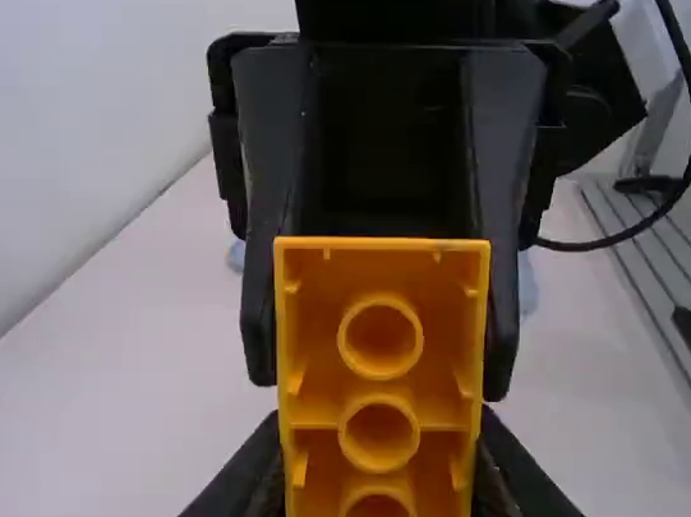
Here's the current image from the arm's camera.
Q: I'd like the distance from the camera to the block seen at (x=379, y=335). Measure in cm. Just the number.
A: 8.2
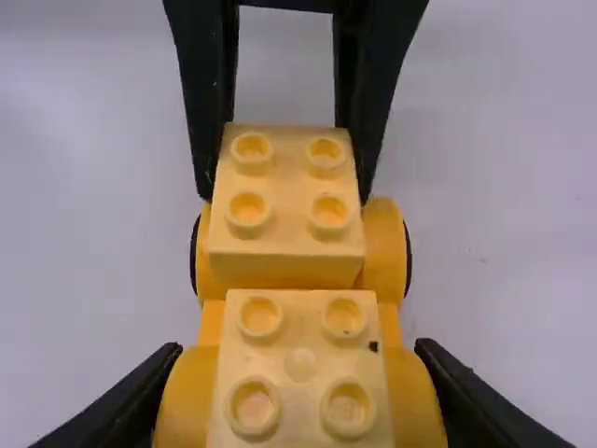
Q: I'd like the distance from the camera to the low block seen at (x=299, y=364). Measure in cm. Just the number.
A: 6.7
